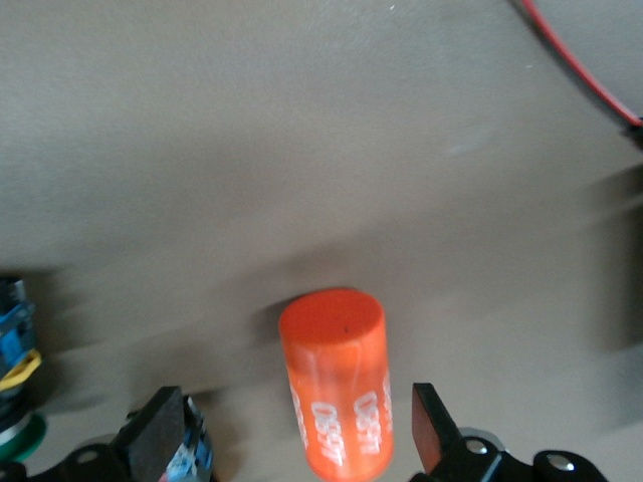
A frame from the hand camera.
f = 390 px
the orange cylinder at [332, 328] lateral displacement from the fingertips	1.3 centimetres to the right
gripper line to the orange cylinder, vertical (wrist cam)	2.8 centimetres up
